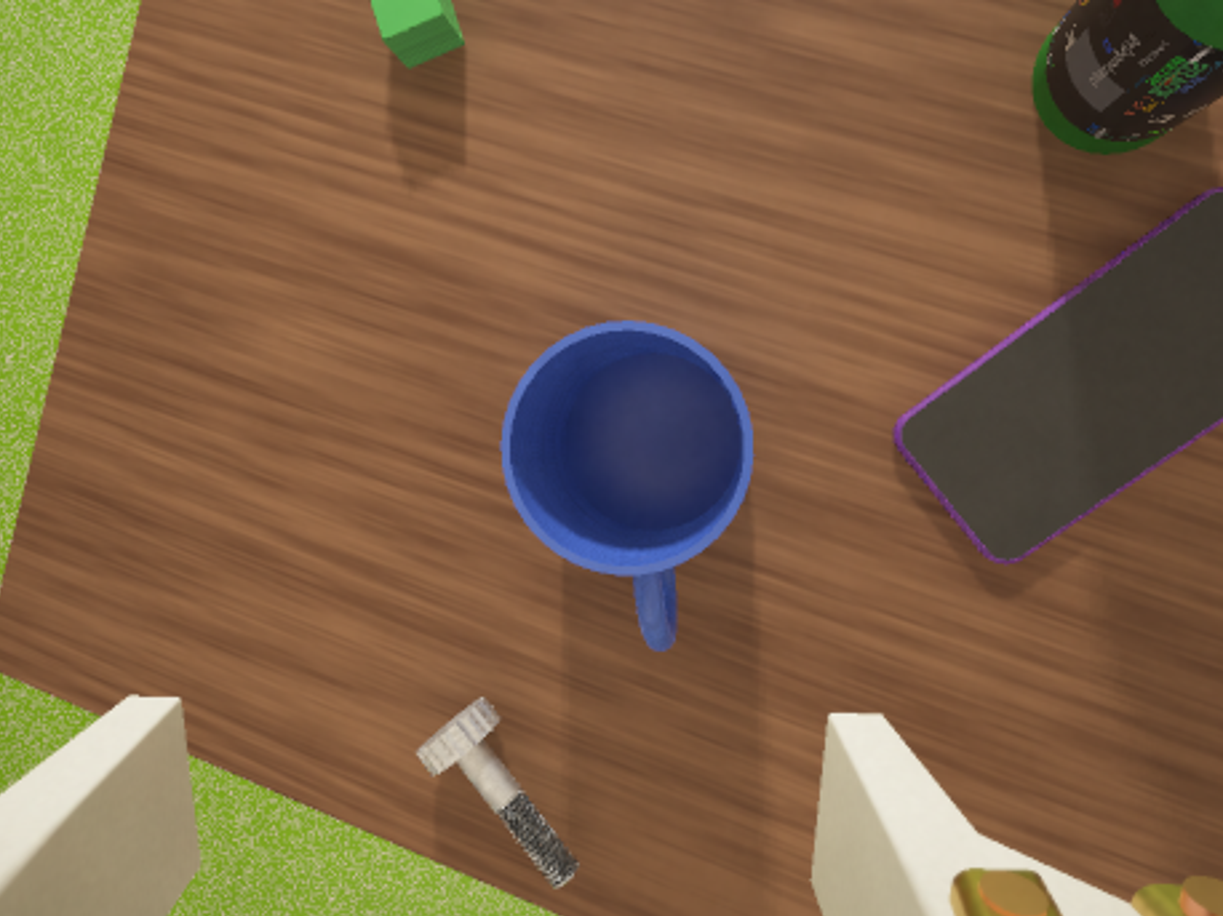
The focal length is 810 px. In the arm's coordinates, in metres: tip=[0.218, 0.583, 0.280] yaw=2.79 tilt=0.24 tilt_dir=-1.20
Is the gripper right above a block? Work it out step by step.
Block: pixel (417, 28)
Going straight down, the gripper lands at: (672, 517)
Error right in the picture ≈ -0.110 m
Error up in the picture ≈ 0.202 m
Picture right, in the arm's axes = (cos(yaw), sin(yaw)) = (cos(2.79), sin(2.79)) = (-0.939, 0.344)
Picture up, in the arm's axes = (-sin(yaw), cos(yaw)) = (-0.344, -0.939)
Move = error right × picture right + error up × picture up = -0.110 × (-0.939, 0.344) + 0.202 × (-0.344, -0.939) = (0.034, -0.228) m
Target = tip + move = (0.218, 0.583) + (0.034, -0.228) = (0.252, 0.355) m
Length of the move = √(0.034² + (-0.228)²) = 0.231 m
Lined up (within 0.02 m)? 0.231 ≥ 0.02, so no
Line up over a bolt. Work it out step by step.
Bolt: pixel (498, 786)
Going straight down, the gripper lands at: (672, 517)
Error right in the picture ≈ -0.072 m
Error up in the picture ≈ -0.120 m
Picture right, in the arm's axes = (cos(yaw), sin(yaw)) = (cos(2.79), sin(2.79)) = (-0.939, 0.344)
Picture up, in the arm's axes = (-sin(yaw), cos(yaw)) = (-0.344, -0.939)
Move = error right × picture right + error up × picture up = -0.072 × (-0.939, 0.344) + (-0.120) × (-0.344, -0.939) = (0.109, 0.088) m
Target = tip + move = (0.218, 0.583) + (0.109, 0.088) = (0.327, 0.671) m
Length of the move = √(0.109² + 0.088²) = 0.140 m
Lined up to begin with (within 0.02 m)? 0.140 ≥ 0.02, so no
